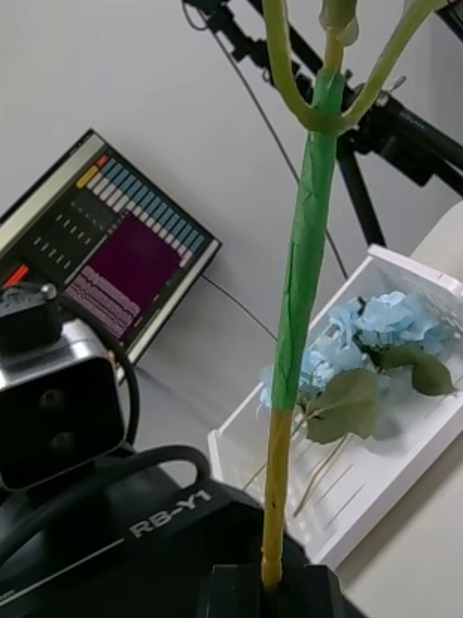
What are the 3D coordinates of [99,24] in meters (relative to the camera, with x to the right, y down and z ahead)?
(-0.457, -0.983, 2.004)

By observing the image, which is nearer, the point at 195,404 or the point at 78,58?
the point at 78,58

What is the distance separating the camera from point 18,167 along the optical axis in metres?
2.081

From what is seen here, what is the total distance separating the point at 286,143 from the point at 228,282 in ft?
1.905

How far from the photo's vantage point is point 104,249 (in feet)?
6.605

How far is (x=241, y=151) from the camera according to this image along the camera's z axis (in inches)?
86.48

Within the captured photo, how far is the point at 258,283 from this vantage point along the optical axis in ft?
7.718

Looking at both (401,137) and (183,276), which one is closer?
(401,137)

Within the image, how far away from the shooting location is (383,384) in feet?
2.429

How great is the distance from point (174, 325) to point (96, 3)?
119.0cm

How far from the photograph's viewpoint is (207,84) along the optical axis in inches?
83.20

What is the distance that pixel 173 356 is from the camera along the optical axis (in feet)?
7.794

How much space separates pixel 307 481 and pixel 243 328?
162.4 cm

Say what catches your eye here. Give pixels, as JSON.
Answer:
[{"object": "blue flower", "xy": [299, 261]}]

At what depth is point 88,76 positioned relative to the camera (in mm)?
2043

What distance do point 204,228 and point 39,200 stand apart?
1.940 feet

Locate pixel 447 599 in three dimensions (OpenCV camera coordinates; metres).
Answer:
(0.189, 0.254, 0.507)

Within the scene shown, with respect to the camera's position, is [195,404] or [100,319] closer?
[100,319]
